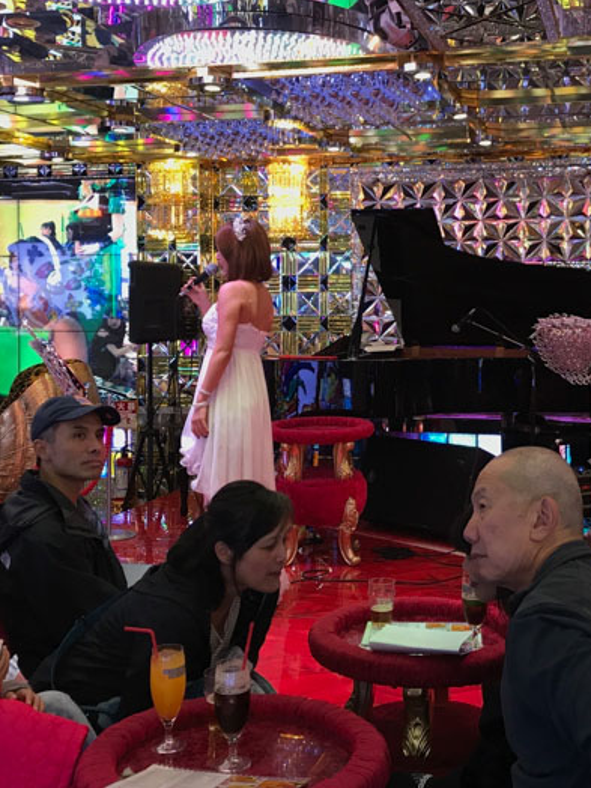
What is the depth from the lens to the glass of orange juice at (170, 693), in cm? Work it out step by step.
Edge pixels: (167, 644), (167, 755)
Real size across the view ≈ 25.2 cm
Size in pixels = 755 - 644 = 111 px
Focal length ≈ 1050 px
Depth = focal length · real size / size in pixels = 1050 · 25.2 / 111 = 238.4 cm
